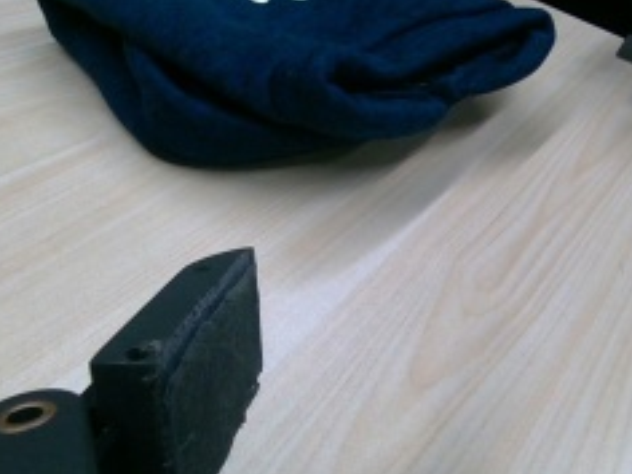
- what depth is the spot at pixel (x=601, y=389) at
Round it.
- 18 cm
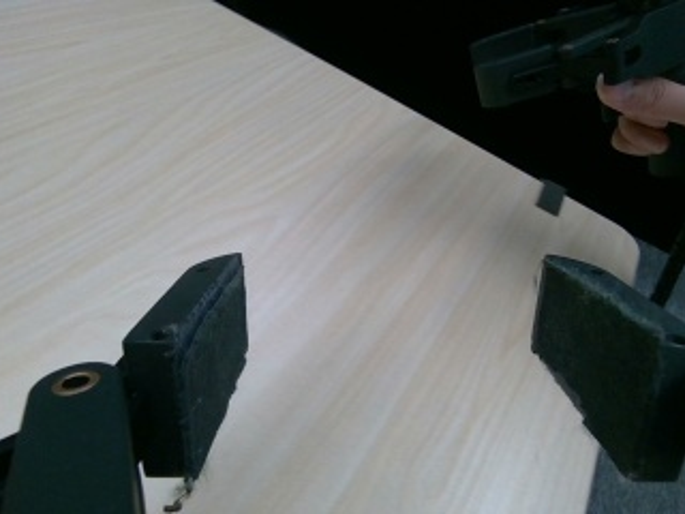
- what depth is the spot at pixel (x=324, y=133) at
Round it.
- 39 cm
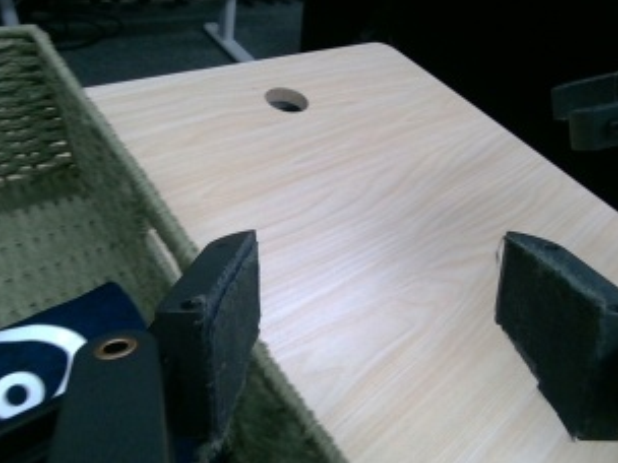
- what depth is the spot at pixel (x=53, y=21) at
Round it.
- 182 cm
